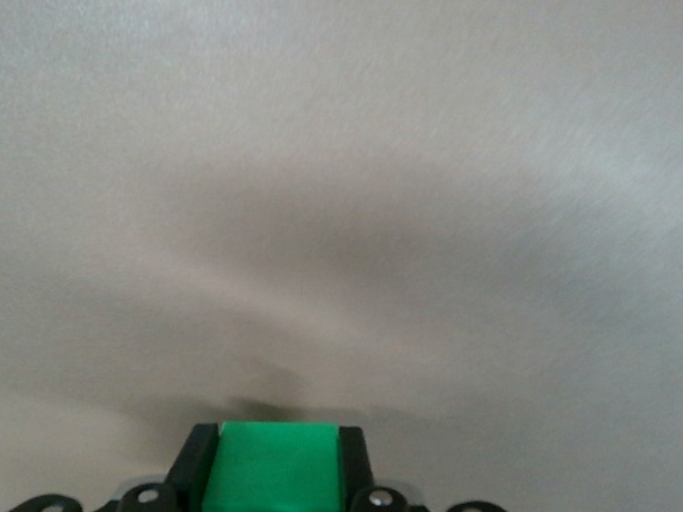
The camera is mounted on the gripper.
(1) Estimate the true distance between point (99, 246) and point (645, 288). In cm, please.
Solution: Straight line: 17.4 centimetres.
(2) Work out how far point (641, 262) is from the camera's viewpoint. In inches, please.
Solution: That's 6.7 inches.
